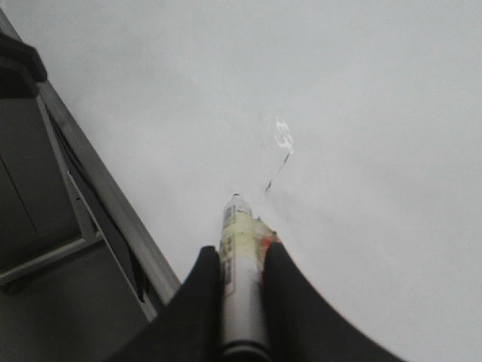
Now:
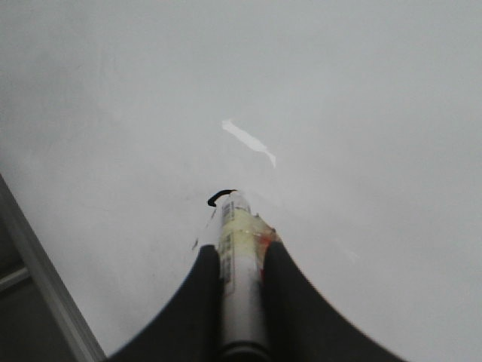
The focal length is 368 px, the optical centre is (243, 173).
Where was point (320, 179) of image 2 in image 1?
[391, 128]
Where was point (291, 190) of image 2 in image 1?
[363, 139]
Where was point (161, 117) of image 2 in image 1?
[241, 80]
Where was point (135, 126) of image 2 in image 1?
[216, 89]
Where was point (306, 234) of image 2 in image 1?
[376, 177]
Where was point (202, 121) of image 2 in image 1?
[279, 83]
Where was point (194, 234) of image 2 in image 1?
[270, 180]
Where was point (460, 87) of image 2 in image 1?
out of view
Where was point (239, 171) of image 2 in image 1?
[314, 124]
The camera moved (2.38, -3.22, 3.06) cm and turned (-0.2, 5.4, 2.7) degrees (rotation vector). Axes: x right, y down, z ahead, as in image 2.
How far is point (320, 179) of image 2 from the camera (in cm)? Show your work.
Same point in image 1: (391, 128)
Lens distortion: small
With the camera's turn undone = (391, 128) rotated by (0.2, -5.4, -2.7) degrees = (350, 122)
Disparity in y = 122 - 179 = -57 px
Pixels from centre = 122 - 173 = -51 px
Depth = (focal length × move down - pixels from centre × move ahead) / disparity = (368 × (-3.22) - (-51) × 3.06) / (-57) = (-1184.96 - (-156.06)) / (-57) = -1028.9 / (-57) = 18.1 cm
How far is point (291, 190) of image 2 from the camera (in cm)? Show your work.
Same point in image 1: (363, 139)
Lens distortion: small
With the camera's turn undone = (363, 139) rotated by (0.2, -5.4, -2.7) degrees = (324, 134)
Disparity in y = 134 - 190 = -56 px
Pixels from centre = 134 - 173 = -39 px
Depth = (focal length × move down - pixels from centre × move ahead) / disparity = (368 × (-3.22) - (-39) × 3.06) / (-56) = (-1184.96 - (-119.34)) / (-56) = -1065.62 / (-56) = 19.0 cm
